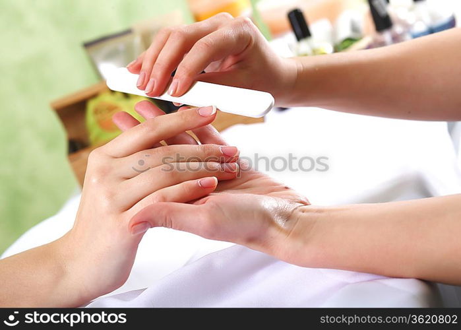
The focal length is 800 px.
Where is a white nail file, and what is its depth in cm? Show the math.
Pixel: (202, 95)
Edge pixels: (107, 80), (273, 105)
Apparent size = sqrt((273 - 107)^2 + (105 - 80)^2) = 168 px
Physical size ≈ 15.5 cm
Depth = focal length * physical size / apparent size = 800 * 15.5 / 168 = 73.8 cm
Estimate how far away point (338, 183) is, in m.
0.878
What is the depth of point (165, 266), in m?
0.811
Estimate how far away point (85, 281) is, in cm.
75.2
